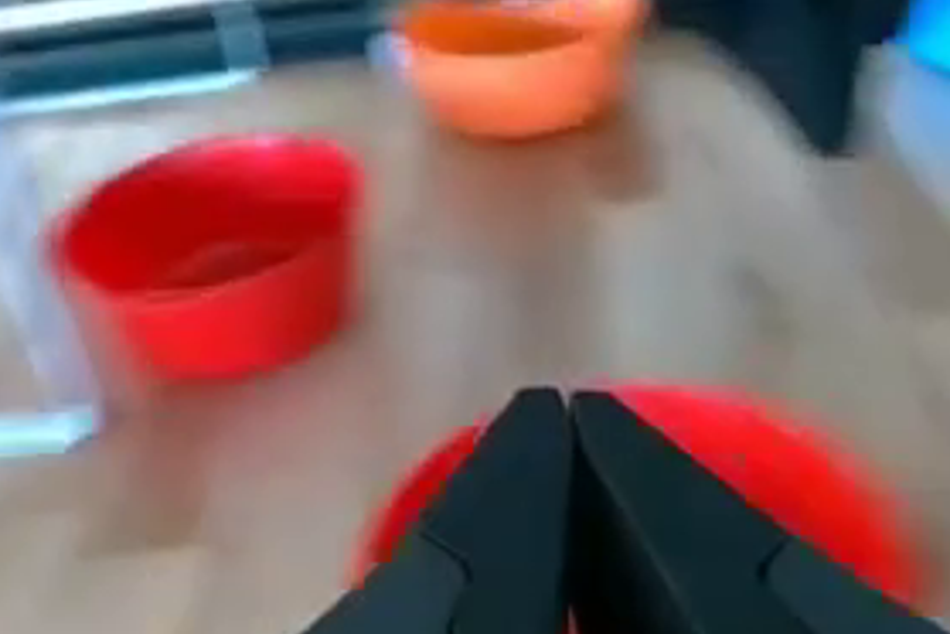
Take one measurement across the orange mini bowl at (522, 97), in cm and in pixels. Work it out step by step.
Actual size ~ 10.0 cm
Edges: (406, 64), (624, 64)
Size in the image = 624 - 406 = 218 px
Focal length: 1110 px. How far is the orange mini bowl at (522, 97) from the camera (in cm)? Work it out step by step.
Depth = focal length * actual size / size in the image = 1110 * 10.0 / 218 = 50.9 cm
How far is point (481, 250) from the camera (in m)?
0.438
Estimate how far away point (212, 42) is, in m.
0.645
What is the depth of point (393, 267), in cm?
43.6
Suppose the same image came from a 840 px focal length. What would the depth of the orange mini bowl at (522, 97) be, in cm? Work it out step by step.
Depth = focal length * actual size / size in the image = 840 * 10.0 / 218 = 38.5 cm
